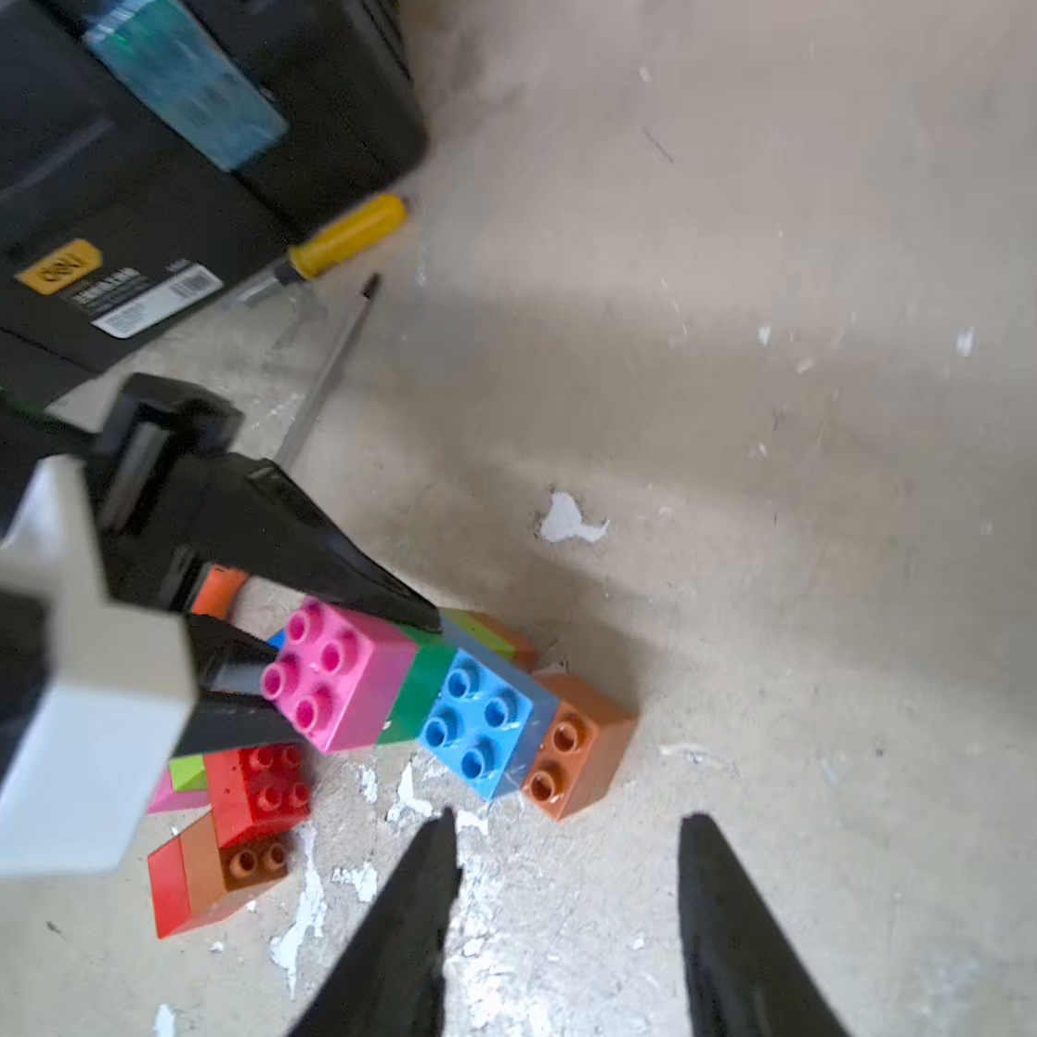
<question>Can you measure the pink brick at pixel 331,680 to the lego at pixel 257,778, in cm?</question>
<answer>I'd say 12.5 centimeters.</answer>
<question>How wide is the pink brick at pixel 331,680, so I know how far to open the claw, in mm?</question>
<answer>Something like 36 millimeters.</answer>
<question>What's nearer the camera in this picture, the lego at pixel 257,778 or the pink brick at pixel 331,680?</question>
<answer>I'd say the pink brick.</answer>
